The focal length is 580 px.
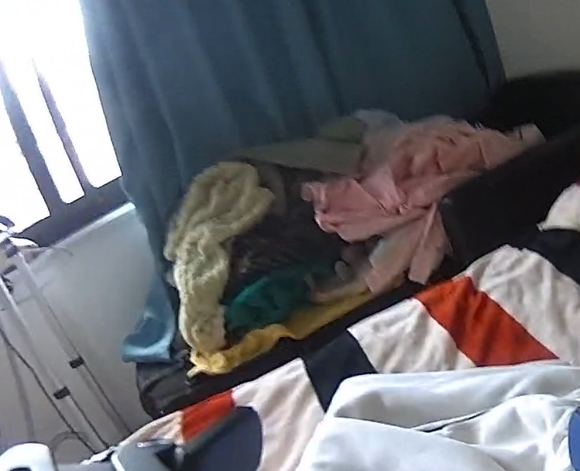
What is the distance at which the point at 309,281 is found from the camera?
1497 millimetres

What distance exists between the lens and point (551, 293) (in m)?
0.728

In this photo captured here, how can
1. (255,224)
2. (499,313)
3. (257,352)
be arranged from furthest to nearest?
(255,224) → (257,352) → (499,313)

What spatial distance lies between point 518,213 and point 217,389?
33.27 inches

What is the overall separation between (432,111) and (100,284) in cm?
132.2

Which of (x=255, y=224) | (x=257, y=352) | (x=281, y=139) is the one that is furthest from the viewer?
(x=281, y=139)

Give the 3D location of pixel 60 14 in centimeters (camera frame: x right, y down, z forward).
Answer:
(-86.1, -79.3, 186.8)

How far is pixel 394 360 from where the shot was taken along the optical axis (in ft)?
2.489

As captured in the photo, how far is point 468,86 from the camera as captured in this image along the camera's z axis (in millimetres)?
2058

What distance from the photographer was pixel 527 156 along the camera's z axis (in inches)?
52.09

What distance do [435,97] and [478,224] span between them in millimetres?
884

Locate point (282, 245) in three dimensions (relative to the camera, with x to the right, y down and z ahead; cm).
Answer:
(-2.1, 2.7, 154.1)

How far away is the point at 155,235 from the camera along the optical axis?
71.59 inches

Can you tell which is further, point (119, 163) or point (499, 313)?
point (119, 163)

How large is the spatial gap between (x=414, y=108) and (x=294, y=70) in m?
0.464

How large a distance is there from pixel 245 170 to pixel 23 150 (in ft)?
2.910

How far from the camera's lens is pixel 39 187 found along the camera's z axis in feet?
6.467

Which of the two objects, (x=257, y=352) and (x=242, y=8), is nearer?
(x=257, y=352)

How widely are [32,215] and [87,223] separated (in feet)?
0.769

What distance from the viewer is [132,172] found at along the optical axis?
1797mm

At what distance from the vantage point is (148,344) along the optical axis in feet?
5.629

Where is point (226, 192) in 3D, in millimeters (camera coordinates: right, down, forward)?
(-190, -127, 1700)

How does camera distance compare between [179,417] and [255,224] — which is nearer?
[179,417]
